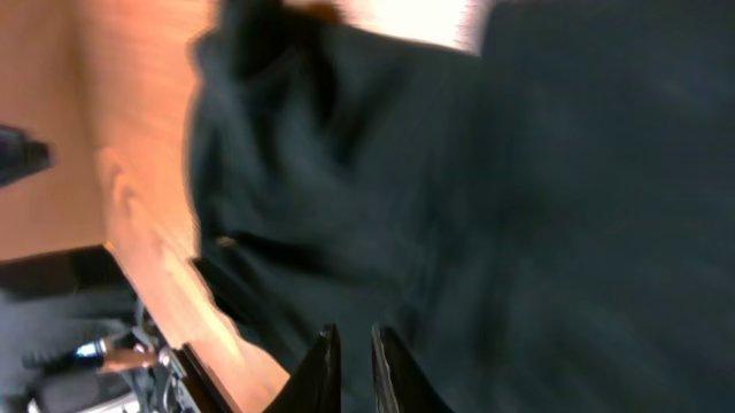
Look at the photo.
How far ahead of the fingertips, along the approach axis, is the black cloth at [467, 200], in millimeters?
62 mm in the pointing direction.
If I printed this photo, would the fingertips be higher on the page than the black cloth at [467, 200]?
No.
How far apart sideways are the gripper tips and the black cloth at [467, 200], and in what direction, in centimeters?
4.0 cm to the right, more or less.
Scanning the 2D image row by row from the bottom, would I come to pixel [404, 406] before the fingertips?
Yes.
